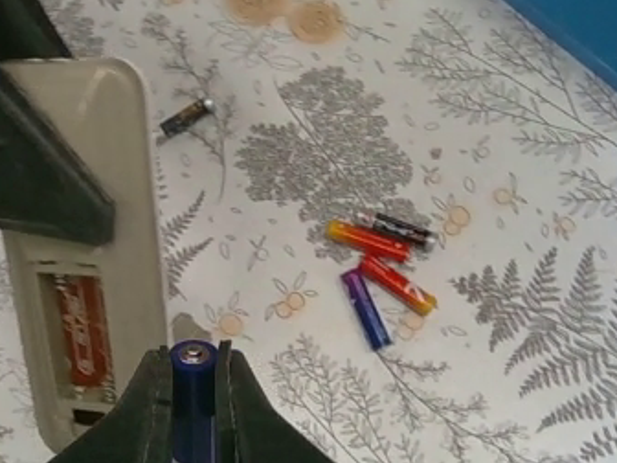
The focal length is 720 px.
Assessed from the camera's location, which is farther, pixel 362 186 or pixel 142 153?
pixel 362 186

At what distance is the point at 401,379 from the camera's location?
370 mm

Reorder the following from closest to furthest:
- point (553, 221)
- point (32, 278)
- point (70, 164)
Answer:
1. point (70, 164)
2. point (32, 278)
3. point (553, 221)

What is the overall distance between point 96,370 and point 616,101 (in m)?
0.311

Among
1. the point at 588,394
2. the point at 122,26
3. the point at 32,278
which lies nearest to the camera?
the point at 32,278

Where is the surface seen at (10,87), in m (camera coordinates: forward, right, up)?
(0.176, -0.075, 0.037)

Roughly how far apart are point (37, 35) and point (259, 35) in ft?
0.788

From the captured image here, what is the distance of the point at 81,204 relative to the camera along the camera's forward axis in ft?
0.605

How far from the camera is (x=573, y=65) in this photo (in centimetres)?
41.0

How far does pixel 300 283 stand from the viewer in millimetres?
387

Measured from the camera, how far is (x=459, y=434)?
360 millimetres

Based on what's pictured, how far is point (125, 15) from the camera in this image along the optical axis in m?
0.443

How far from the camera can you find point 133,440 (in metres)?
0.092

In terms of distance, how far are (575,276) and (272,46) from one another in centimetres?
20.7

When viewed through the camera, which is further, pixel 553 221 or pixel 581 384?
pixel 553 221

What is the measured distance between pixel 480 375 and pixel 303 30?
21.7 centimetres

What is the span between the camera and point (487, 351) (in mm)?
371

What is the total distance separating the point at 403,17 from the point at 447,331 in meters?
0.180

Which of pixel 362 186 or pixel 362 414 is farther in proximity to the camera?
pixel 362 186

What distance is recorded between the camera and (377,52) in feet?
1.384

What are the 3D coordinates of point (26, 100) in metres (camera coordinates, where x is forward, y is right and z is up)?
(0.180, -0.072, 0.034)

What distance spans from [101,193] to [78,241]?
0.050ft

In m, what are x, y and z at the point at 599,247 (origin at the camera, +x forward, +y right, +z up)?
(0.382, 0.143, -0.008)
